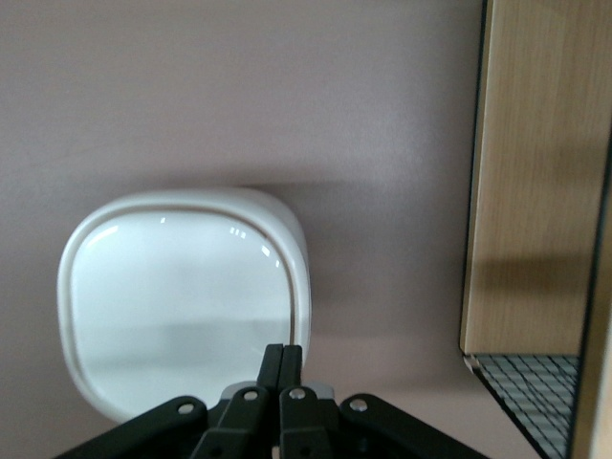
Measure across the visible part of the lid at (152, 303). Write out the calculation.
Actual size ≈ 13.5 cm
Endpoints: (59, 321), (309, 274)
Size in pixels = sqrt((309 - 59)^2 + (321 - 274)^2) = 254 px
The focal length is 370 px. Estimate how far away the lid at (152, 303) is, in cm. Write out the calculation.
Depth = focal length * actual size / size in pixels = 370 * 13.5 / 254 = 19.7 cm
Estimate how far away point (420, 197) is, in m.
0.298
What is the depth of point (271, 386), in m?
0.118
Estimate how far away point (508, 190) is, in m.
0.276
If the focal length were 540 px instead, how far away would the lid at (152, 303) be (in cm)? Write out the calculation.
Depth = focal length * actual size / size in pixels = 540 * 13.5 / 254 = 28.7 cm
